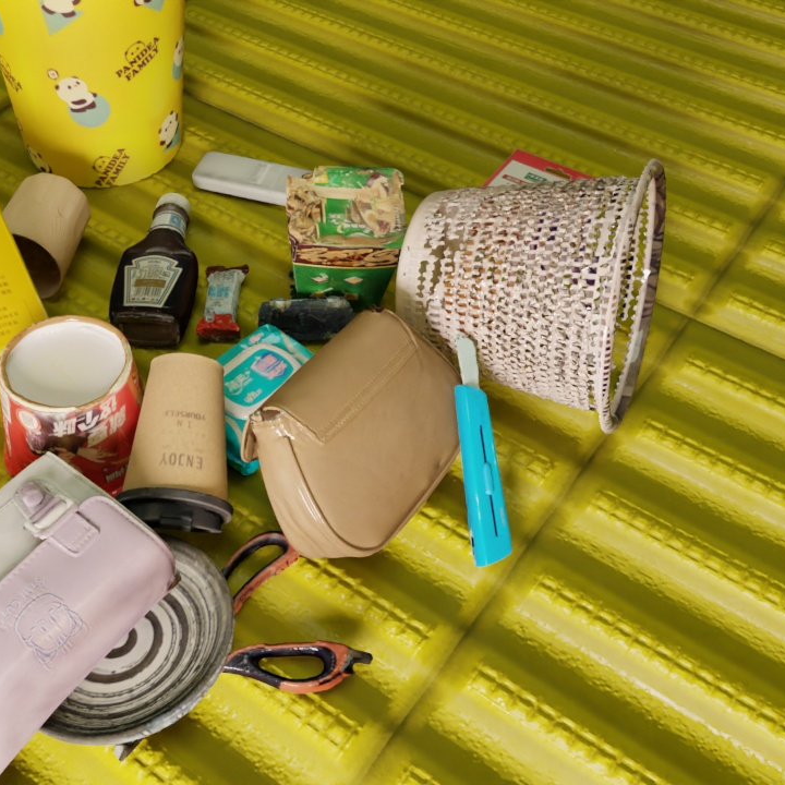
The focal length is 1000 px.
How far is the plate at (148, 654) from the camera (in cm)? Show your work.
Edge pixels: (203, 552), (74, 744)
True span parallel to the image plane ≈ 16.9 cm
Span in the image = √((203 − 74)² + (744 − 552)²) = 231 px
Depth = focal length × true span / span in the image = 1000 × 16.9 / 231 = 73.2 cm
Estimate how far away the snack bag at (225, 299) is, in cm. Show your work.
Edge pixels: (225, 266), (216, 342)
True span parallel to the image plane ≈ 7.5 cm
Span in the image = √((225 − 216)² + (342 − 266)²) = 77 px
Depth = focal length × true span / span in the image = 1000 × 7.5 / 77 = 97.4 cm
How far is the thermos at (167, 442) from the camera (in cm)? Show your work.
Edge pixels: (175, 353), (174, 529)
True span parallel to the image plane ≈ 14.0 cm
Span in the image = √((175 − 174)² + (529 − 353)²) = 176 px
Depth = focal length × true span / span in the image = 1000 × 14.0 / 176 = 79.5 cm
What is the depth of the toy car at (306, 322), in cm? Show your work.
Edge pixels: (257, 320), (353, 316)
True span parallel to the image plane ≈ 9.1 cm
Span in the image = √((353 − 257)² + (320 − 316)²) = 96 px
Depth = focal length × true span / span in the image = 1000 × 9.1 / 96 = 94.8 cm
